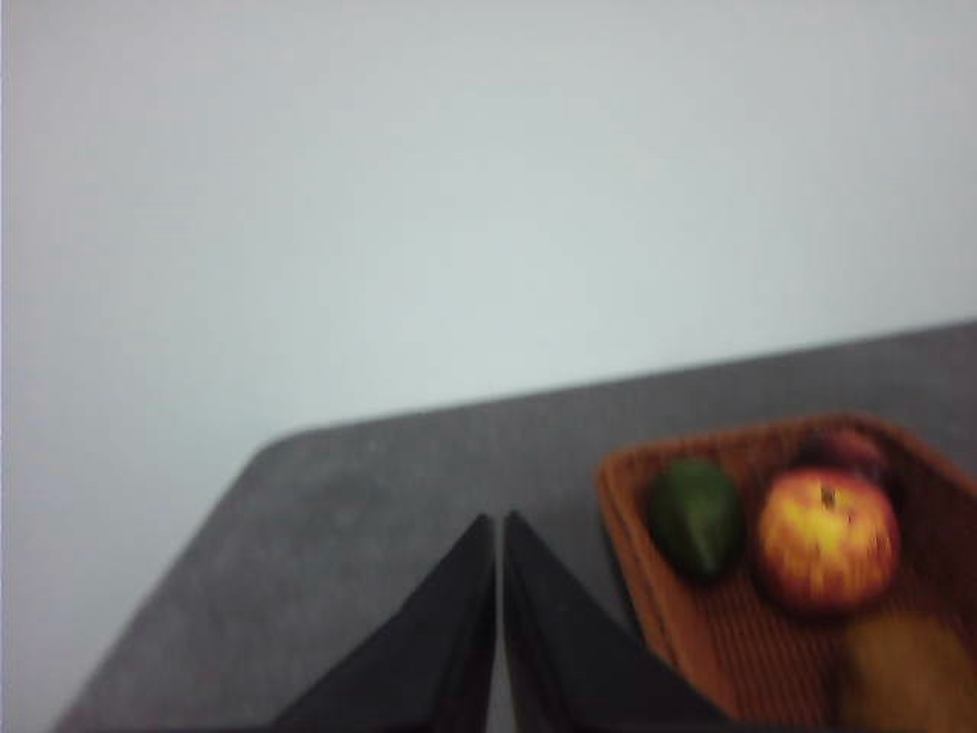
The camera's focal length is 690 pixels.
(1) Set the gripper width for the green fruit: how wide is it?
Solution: Just about 55 millimeters.
